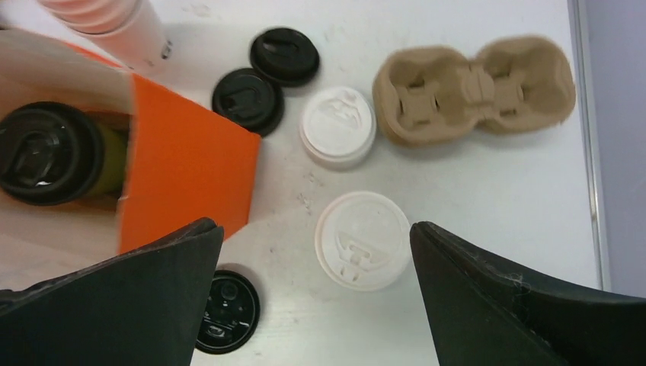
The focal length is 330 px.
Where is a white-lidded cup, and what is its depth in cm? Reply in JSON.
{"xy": [361, 241], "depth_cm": 29.0}
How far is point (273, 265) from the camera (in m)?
0.400
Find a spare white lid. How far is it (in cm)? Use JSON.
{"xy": [337, 126], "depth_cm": 37.0}
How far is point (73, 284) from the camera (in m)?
0.070
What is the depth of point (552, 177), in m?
0.422
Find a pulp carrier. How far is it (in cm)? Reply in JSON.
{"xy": [472, 95], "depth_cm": 35.5}
